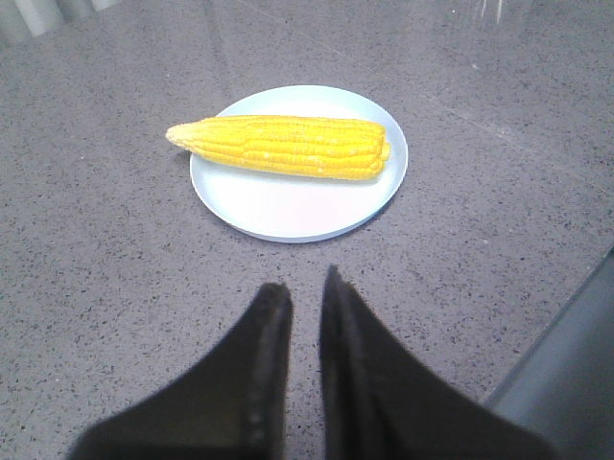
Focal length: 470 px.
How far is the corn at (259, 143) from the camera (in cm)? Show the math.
Actual size ≈ 18.3 cm
Edges: (167, 137), (389, 152)
Size in the image = √((389 - 167)² + (152 - 137)²) = 223 px
Distance from the camera = focal length × actual size / size in the image = 470 × 18.3 / 223 = 38.6 cm
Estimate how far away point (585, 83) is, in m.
0.46
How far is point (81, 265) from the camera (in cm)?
36.1
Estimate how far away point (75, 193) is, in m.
0.41
